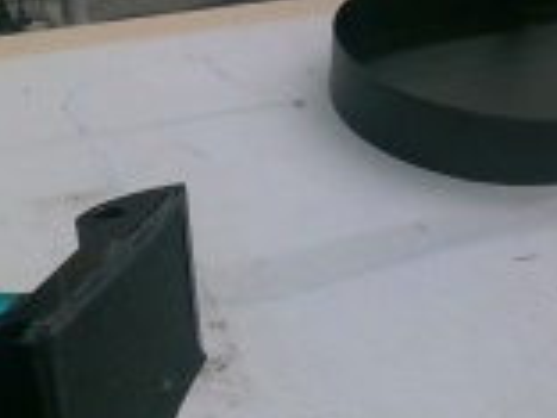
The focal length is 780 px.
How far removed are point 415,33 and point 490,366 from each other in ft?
0.750

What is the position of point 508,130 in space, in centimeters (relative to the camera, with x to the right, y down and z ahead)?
(8.8, -3.0, 28.6)

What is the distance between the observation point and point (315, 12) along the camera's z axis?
18.08 inches

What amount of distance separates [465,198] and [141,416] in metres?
0.221

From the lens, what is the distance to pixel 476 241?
0.271 meters

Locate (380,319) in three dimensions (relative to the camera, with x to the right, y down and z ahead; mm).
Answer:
(32, 34, 240)

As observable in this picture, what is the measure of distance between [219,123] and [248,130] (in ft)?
0.045

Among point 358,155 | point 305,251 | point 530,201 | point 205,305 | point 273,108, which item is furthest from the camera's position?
point 273,108

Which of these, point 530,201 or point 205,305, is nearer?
point 205,305

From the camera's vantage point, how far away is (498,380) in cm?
21.8

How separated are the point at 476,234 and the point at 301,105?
0.376 feet

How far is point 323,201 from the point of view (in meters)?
0.291

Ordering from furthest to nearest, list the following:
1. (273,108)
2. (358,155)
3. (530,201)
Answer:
(273,108) > (358,155) > (530,201)

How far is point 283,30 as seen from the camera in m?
0.420

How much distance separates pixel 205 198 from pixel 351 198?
5.4 cm

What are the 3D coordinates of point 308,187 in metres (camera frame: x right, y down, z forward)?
(0.013, -0.008, 0.299)

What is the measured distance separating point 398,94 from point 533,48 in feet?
0.483

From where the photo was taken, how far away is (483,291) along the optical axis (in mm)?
249

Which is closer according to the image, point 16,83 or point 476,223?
point 476,223

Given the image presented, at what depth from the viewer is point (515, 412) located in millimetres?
208

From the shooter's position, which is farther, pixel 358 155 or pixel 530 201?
pixel 358 155

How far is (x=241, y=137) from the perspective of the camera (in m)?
0.330

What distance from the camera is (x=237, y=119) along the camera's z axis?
0.342 m
